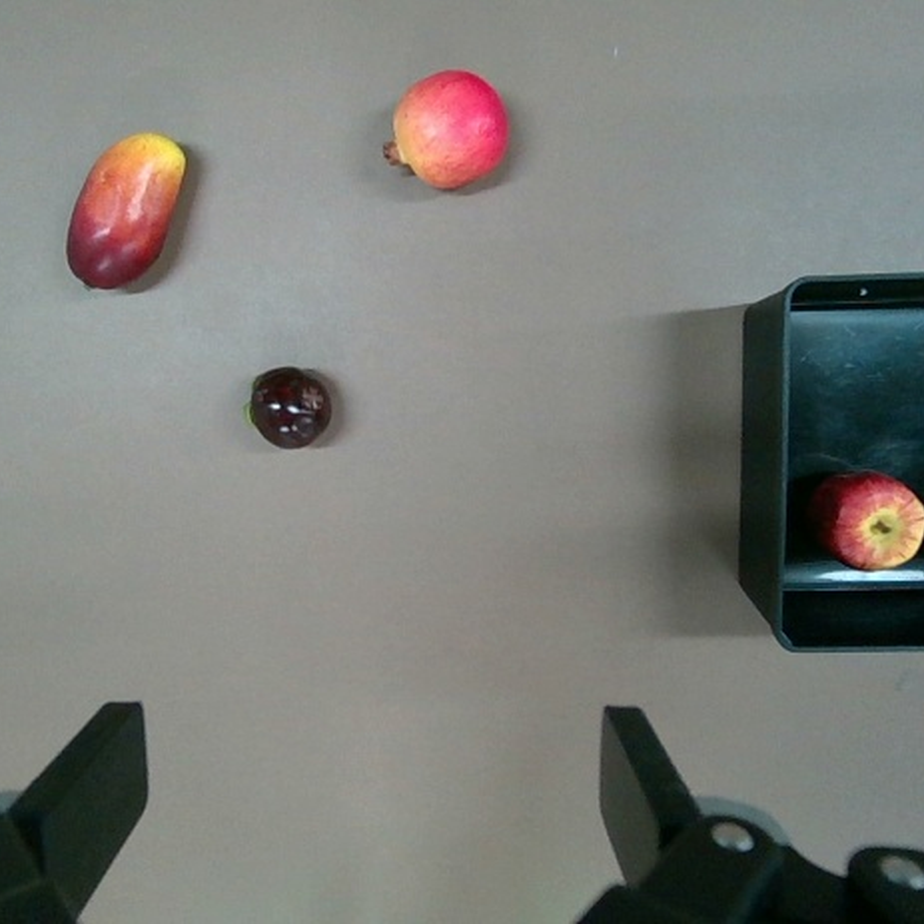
Looking at the picture, what's the actual width of the pinkish-red fruit at <452, 116>? Round it.

I'd estimate 3 inches.

What depth does the camera see the box at? Round it.

Maybe 23 inches.

How far does the pinkish-red fruit at <452, 116> sit from the apple at <865, 515>? Round it.

It's about 15 inches.

Range to the pinkish-red fruit at <452, 116>? Round it.

20 inches from the camera.

Checking: how far is the apple at <865, 515> from my camera right now? Round it.

I'd estimate 21 inches.

